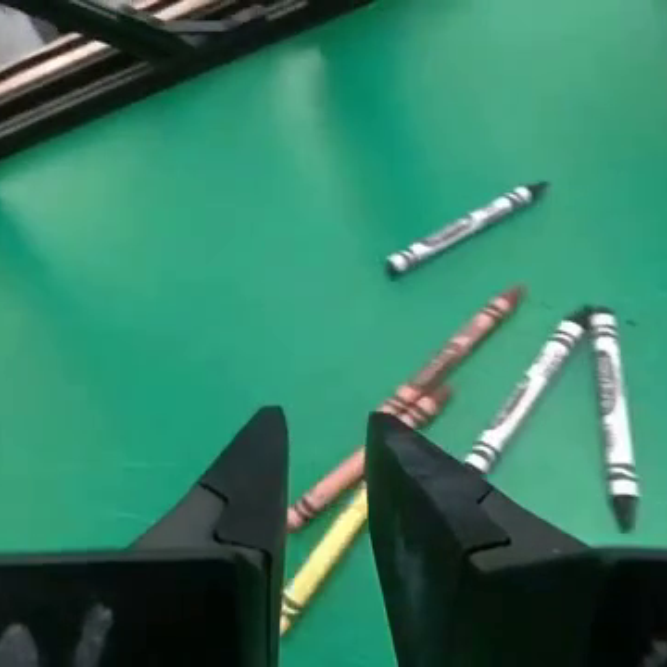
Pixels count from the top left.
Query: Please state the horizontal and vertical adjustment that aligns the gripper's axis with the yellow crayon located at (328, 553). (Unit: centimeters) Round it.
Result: 1 centimeter to the right and 10 centimeters down
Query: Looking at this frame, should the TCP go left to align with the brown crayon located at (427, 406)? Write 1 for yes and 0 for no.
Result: 0
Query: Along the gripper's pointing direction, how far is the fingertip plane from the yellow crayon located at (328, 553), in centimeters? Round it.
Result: around 9 centimeters
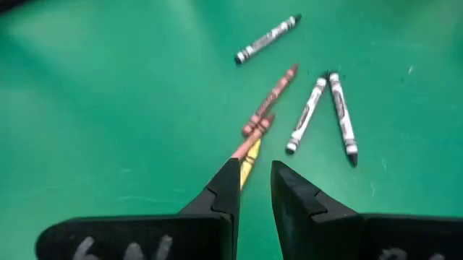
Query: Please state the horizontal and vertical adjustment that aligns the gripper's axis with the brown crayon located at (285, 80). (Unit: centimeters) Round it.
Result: 4 centimeters to the right and 2 centimeters up
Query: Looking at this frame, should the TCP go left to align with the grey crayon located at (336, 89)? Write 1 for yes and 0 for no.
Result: 0
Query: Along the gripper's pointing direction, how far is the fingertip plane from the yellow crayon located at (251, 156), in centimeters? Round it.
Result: around 9 centimeters
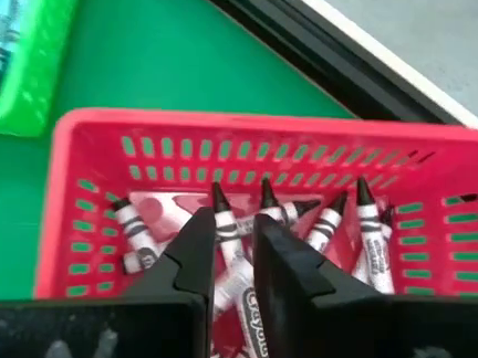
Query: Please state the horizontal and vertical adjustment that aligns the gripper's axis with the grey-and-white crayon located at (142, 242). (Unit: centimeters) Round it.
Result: 3 centimeters to the left and 2 centimeters down
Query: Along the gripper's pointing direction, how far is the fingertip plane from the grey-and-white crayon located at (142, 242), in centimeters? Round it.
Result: around 3 centimeters
